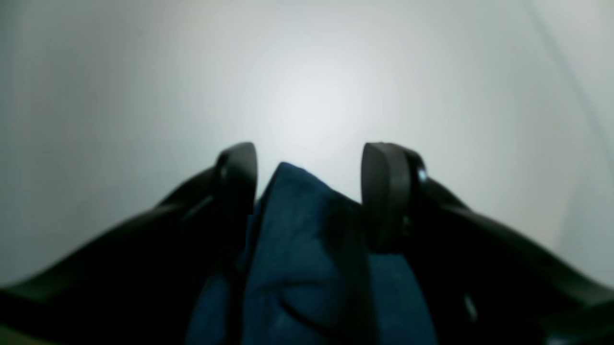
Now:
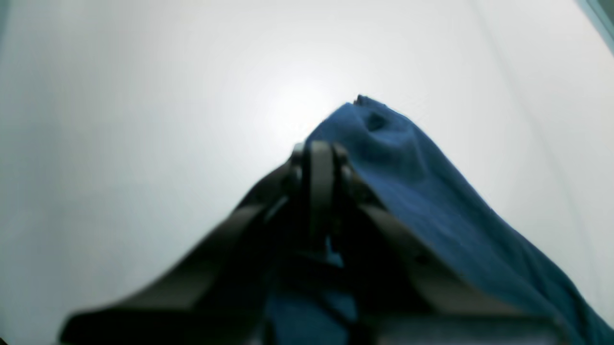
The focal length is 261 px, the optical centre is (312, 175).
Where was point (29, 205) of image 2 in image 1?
out of view
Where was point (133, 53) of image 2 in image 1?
[79, 79]
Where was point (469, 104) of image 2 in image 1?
[504, 95]
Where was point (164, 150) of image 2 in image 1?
[122, 194]
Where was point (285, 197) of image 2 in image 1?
on the gripper
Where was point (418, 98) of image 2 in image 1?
[436, 95]
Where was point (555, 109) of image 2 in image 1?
out of view
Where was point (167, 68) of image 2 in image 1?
[120, 93]
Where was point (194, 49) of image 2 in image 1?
[151, 64]
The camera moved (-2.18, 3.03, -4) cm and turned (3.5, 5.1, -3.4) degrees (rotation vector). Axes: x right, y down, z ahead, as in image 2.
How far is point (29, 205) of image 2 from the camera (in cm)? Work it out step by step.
Same point in image 1: out of view, so can't triangulate
Depth ~ 15.0 cm
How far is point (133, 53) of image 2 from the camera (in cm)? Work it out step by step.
Same point in image 1: (79, 79)
Lens distortion: small
Without the rotation = (79, 79) rotated by (-3.5, -5.1, 3.4) degrees = (46, 74)
Disparity in x = 46 - 133 = -87 px
Pixels from centre = 46 - 312 = -266 px
Depth = (focal length * move right - pixels from centre * move ahead) / disparity = (261 * (-2.18) - (-266) * (-4)) / (-87) = (-568.98 - 1064) / (-87) = -1632.98 / (-87) = 18.8 cm
